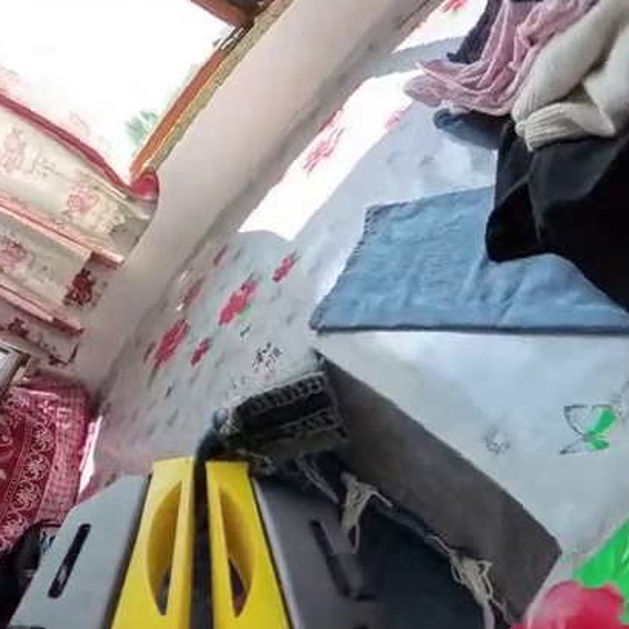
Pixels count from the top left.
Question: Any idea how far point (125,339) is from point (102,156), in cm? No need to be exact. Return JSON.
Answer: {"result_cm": 74}

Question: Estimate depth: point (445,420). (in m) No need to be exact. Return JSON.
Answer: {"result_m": 0.44}

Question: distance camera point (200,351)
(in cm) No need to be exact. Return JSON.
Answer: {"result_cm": 111}

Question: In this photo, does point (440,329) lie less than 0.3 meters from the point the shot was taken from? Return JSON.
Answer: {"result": false}

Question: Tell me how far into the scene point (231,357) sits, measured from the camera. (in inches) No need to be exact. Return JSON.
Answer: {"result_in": 37}

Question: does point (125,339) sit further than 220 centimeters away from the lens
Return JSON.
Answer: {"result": false}

